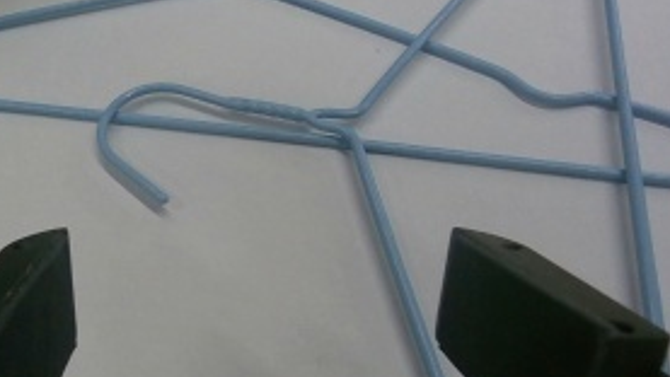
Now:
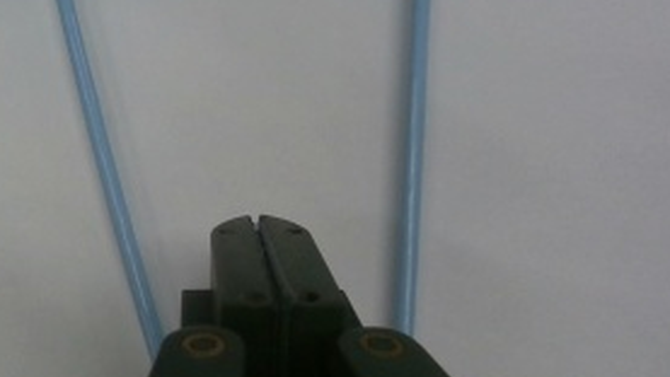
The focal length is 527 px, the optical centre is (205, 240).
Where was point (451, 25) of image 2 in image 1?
[659, 221]
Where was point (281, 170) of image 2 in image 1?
hidden
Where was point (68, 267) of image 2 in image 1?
[364, 355]
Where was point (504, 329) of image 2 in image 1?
out of view
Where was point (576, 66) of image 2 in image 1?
out of view
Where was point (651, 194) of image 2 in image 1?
out of view
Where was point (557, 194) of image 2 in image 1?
out of view
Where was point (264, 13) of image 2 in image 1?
[509, 193]
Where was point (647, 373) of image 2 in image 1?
out of view
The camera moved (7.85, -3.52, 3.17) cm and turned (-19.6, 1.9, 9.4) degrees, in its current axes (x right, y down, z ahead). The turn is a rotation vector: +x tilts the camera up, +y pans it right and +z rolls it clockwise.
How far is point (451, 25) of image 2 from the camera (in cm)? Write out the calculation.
Same point in image 1: (659, 221)
Lens distortion: small
Without the rotation = (659, 221) rotated by (19.6, -1.9, -9.4) degrees = (648, -46)
Disparity in x = 648 - 451 = 197 px
Pixels from centre = 648 - 205 = 443 px
Depth = (focal length * move right - pixels from centre * move ahead) / disparity = (527 * 7.85 - 443 * 3.17) / 197 = (4136.95 - 1404.31) / 197 = 2732.64 / 197 = 13.9 cm
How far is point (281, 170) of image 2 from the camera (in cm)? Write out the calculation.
Same point in image 1: hidden, so can't triangulate
Depth ~ 13.2 cm
